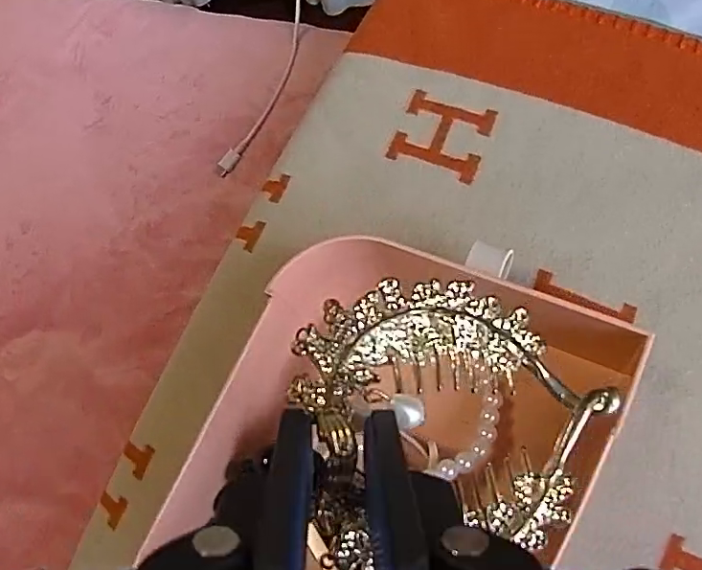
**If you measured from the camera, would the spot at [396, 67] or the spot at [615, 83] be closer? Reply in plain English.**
The spot at [615, 83] is in front.

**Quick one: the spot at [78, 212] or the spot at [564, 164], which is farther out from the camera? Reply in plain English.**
the spot at [78, 212]

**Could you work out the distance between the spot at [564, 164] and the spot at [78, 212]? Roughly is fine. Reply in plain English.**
Somewhere around 17 in.

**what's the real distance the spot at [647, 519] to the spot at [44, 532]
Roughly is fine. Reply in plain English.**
Straight line: 17 in.

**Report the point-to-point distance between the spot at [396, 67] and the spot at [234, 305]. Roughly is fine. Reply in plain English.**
That's roughly 6 in.

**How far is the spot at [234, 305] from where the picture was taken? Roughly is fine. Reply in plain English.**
Roughly 11 in from the viewpoint.

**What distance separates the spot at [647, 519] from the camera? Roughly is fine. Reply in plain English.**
Close to 7 in.

